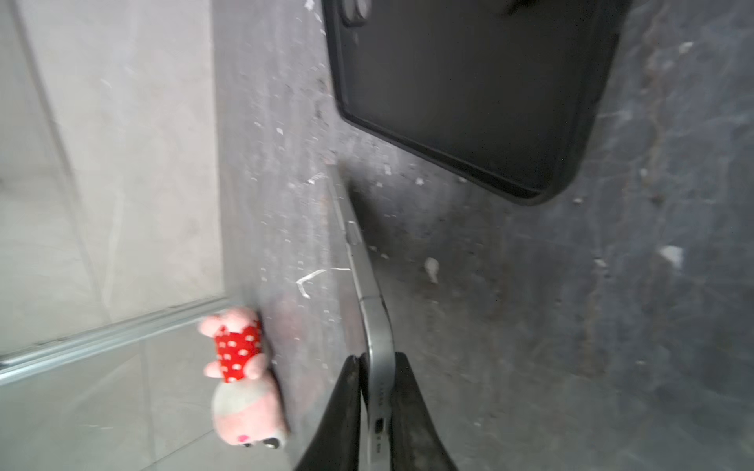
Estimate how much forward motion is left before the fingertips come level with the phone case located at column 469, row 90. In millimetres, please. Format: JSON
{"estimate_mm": 69}

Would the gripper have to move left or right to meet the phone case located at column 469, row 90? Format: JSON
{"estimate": "right"}

